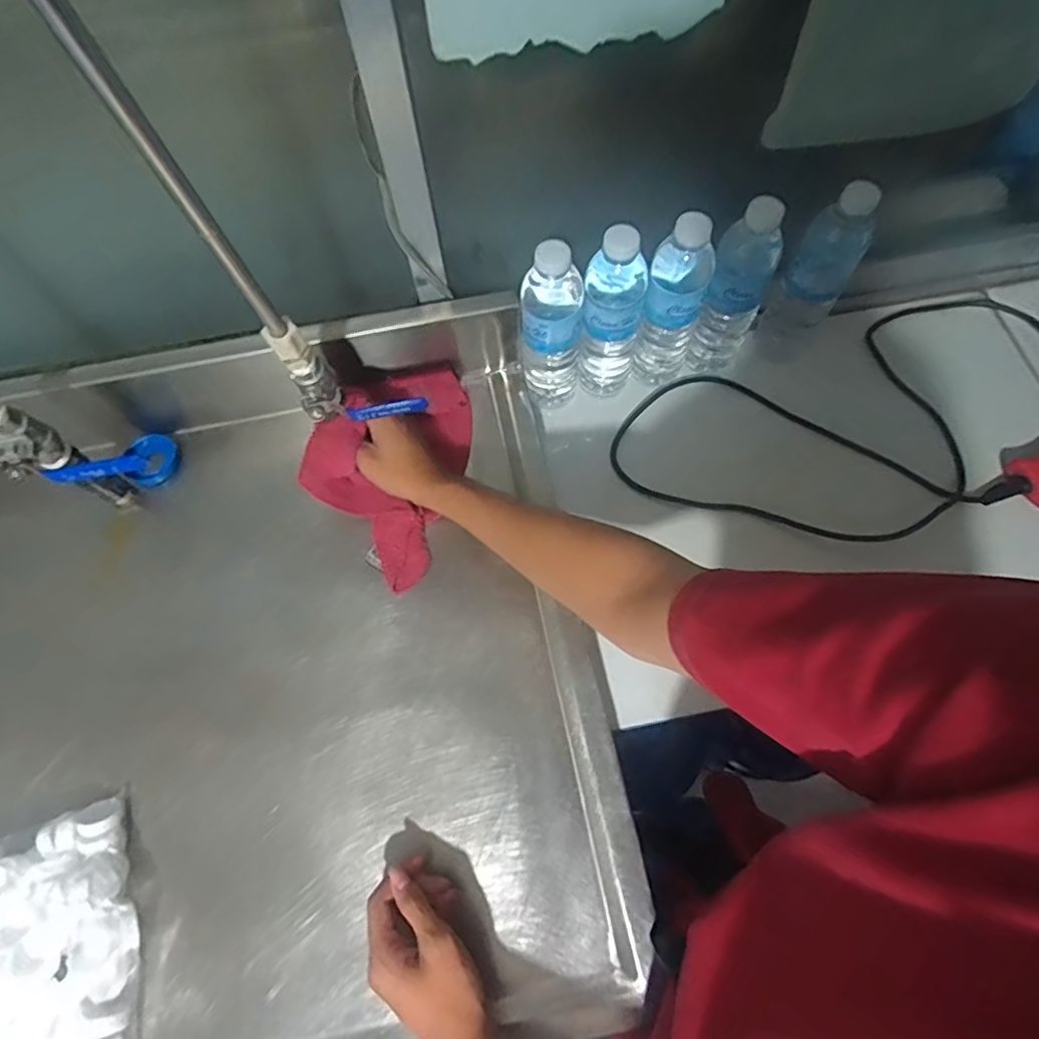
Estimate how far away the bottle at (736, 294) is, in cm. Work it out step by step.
Edge pixels: (771, 196), (701, 371)
Physical span ≈ 19.7 cm
Span in the image = √((771 - 701)² + (371 - 196)²) = 188 px
Focal length ≈ 590 px
Depth = focal length · physical span / span in the image = 590 · 19.7 / 188 = 61.8 cm
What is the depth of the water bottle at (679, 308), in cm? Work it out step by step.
Edge pixels: (700, 211), (645, 382)
Physical span ≈ 18.6 cm
Span in the image = √((700 - 645)² + (382 - 211)²) = 180 px
Depth = focal length · physical span / span in the image = 590 · 18.6 / 180 = 61.0 cm
